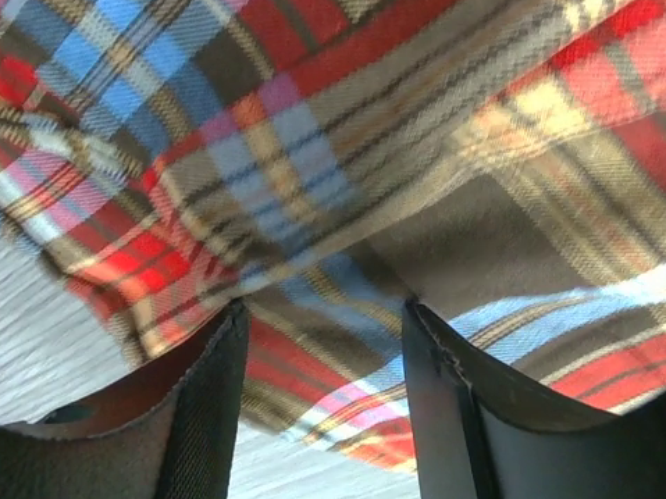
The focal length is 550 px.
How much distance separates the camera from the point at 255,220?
0.130 m

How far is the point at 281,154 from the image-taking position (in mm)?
118

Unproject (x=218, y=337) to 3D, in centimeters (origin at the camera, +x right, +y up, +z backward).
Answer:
(-2.3, -1.8, -11.3)

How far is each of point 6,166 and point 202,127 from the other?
5.1cm

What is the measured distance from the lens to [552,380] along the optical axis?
0.157 meters

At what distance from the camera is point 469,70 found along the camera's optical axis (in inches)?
4.04

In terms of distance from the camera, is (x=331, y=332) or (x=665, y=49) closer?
(x=665, y=49)

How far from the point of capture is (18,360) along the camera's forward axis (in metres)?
0.173

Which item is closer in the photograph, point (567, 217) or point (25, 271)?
point (567, 217)

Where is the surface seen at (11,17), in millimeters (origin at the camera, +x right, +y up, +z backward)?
(-64, 46, -108)

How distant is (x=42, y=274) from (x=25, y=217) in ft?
0.064

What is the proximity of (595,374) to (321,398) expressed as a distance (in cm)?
8.0

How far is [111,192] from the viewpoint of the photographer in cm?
13.2

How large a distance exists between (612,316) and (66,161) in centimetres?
14.3

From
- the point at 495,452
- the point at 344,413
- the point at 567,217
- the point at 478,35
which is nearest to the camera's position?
the point at 495,452

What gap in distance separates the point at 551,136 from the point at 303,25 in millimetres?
56

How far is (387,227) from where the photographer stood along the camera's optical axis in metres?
0.129

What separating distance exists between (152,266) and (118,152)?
33 millimetres

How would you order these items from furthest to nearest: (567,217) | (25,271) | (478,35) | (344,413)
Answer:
(344,413)
(25,271)
(567,217)
(478,35)

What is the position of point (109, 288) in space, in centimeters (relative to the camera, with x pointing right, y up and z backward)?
(-6.2, -1.1, -15.2)

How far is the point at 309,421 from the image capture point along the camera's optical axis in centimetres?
17.4

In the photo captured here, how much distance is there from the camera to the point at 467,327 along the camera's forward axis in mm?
149
